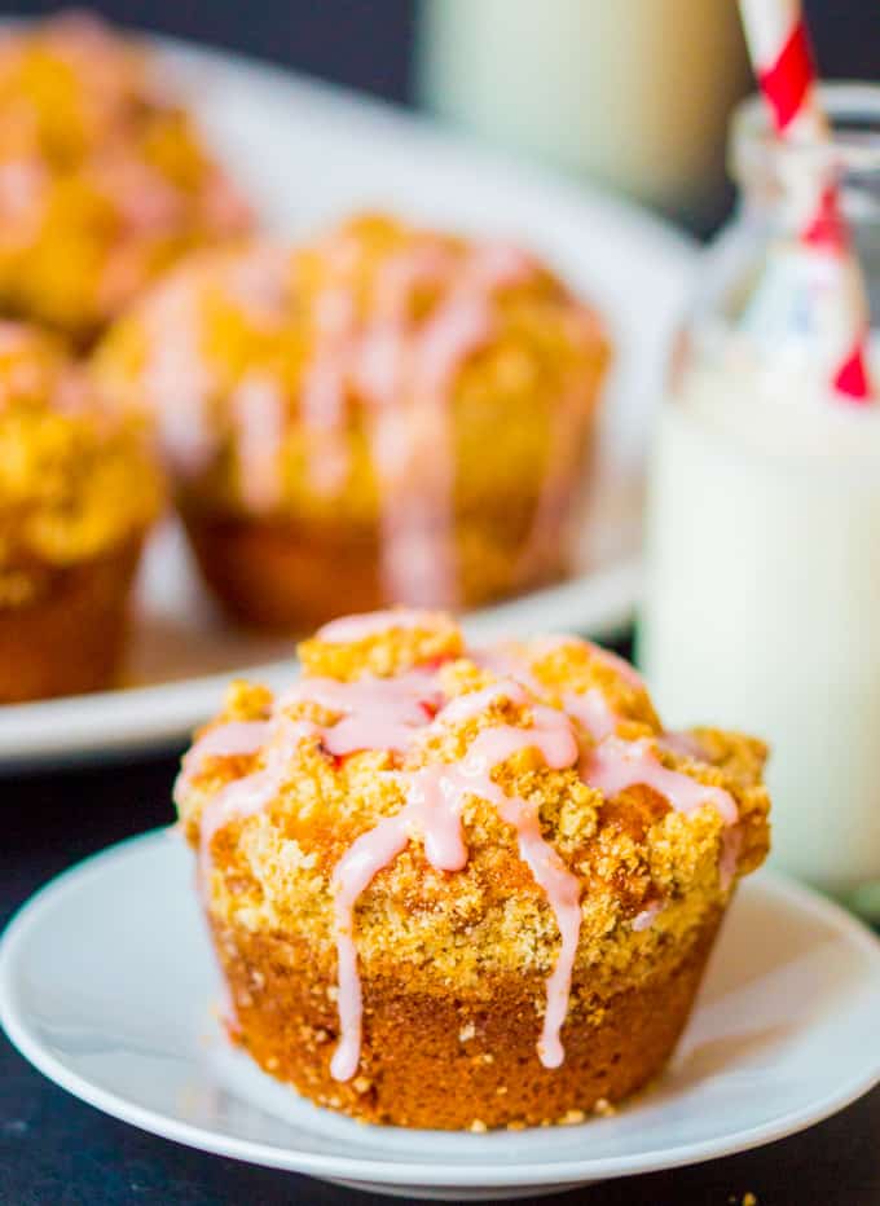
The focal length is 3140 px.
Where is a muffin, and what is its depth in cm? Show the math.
Pixel: (466, 870)
Edges: (192, 844), (730, 896)
Apparent size = sqrt((730 - 192)**2 + (896 - 844)**2) = 541 px
Actual size ~ 7.3 cm
Distance from the camera = focal length * actual size / apparent size = 3140 * 7.3 / 541 = 42.4 cm
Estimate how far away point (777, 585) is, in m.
0.512
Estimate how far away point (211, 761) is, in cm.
43.5
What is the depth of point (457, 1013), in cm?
42.1
